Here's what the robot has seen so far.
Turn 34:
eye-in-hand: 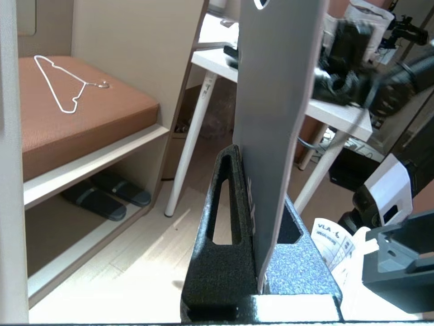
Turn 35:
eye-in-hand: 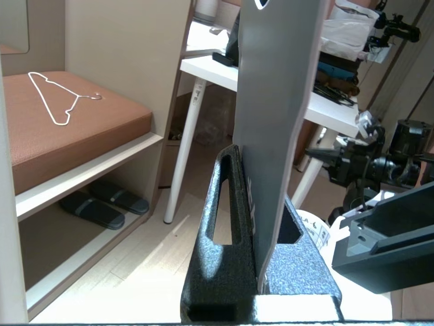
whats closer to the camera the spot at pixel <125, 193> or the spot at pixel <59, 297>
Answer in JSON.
{"answer": "spot at pixel <59, 297>"}
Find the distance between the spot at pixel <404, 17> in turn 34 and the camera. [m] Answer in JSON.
{"answer_m": 3.2}
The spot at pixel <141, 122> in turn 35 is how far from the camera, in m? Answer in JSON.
{"answer_m": 1.0}
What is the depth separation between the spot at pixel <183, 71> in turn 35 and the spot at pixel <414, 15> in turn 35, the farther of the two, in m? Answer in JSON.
{"answer_m": 2.3}
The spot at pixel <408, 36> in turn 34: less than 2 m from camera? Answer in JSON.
{"answer": false}
